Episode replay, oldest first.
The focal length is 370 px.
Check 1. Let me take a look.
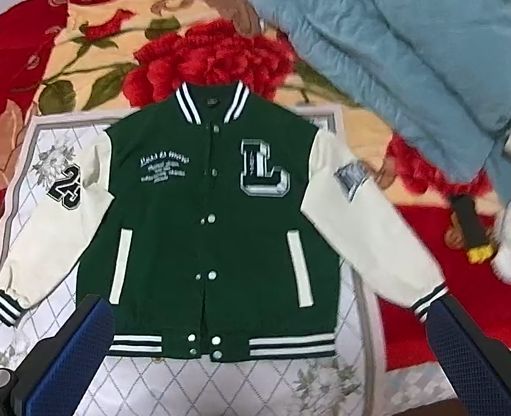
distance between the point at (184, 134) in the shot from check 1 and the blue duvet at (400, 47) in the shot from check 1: 54.2cm.
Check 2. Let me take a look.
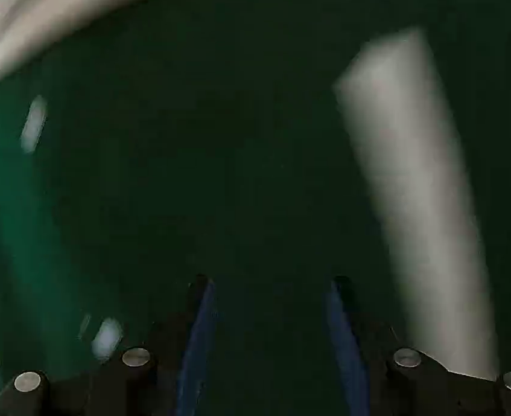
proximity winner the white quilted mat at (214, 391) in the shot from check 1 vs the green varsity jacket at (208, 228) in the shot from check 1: The white quilted mat.
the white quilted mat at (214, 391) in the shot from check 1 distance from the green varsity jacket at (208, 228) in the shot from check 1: 30.7cm.
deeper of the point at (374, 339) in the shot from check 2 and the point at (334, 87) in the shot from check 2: The point at (334, 87) in the shot from check 2.
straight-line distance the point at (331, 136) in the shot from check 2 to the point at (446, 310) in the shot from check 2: 9.8cm.
